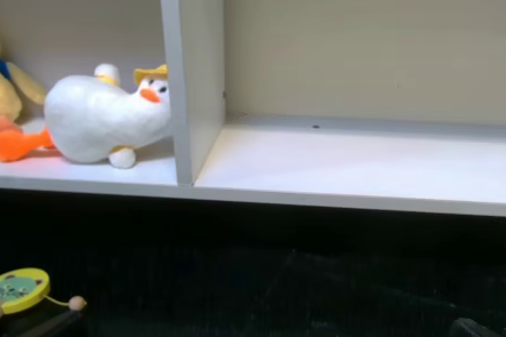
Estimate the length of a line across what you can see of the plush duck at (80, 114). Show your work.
Real span ≈ 7.4 cm
Edges: (79, 162), (81, 76)
Apparent span = √((81 - 79)² + (162 - 76)²) = 86 px
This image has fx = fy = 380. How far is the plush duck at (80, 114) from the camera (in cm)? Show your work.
Depth = focal length × real span / apparent span = 380 × 7.4 / 86 = 32.7 cm
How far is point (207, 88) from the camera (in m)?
0.35
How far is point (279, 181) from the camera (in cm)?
32.3
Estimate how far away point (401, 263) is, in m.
0.37
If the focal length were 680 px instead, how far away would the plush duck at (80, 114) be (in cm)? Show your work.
Depth = focal length × real span / apparent span = 680 × 7.4 / 86 = 58.5 cm
